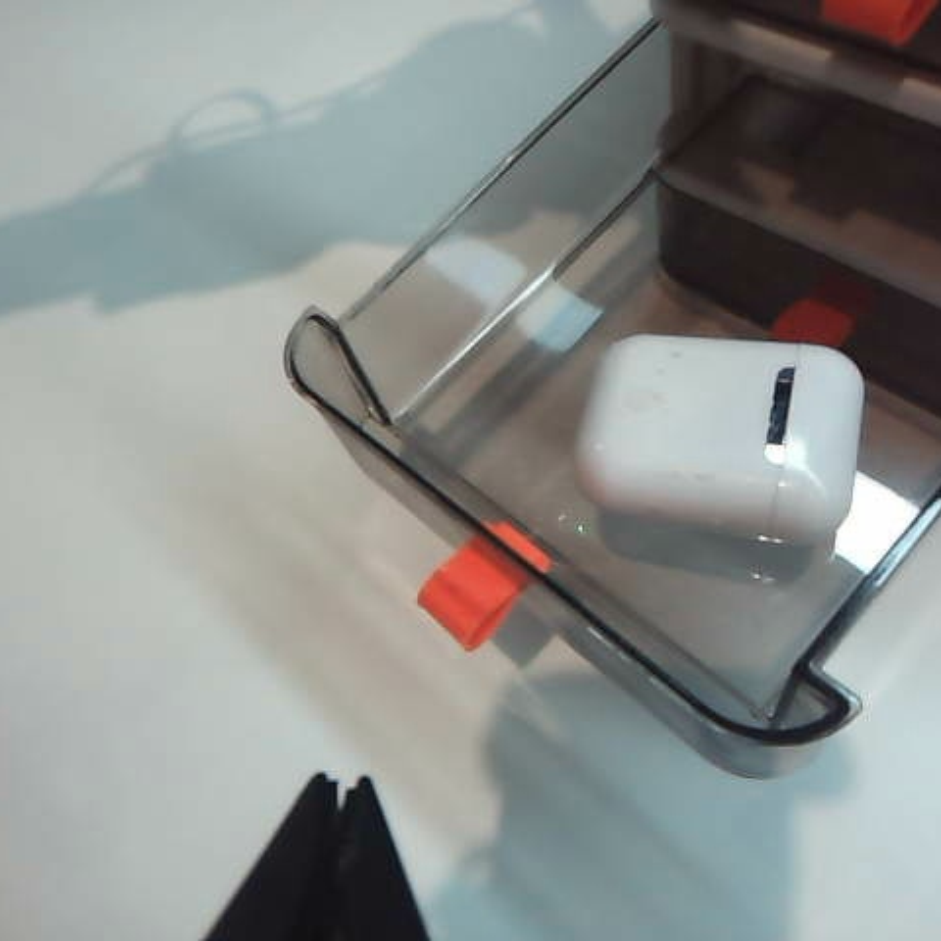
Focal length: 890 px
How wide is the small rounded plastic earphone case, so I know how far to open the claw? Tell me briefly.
Best guess: 55 millimetres.

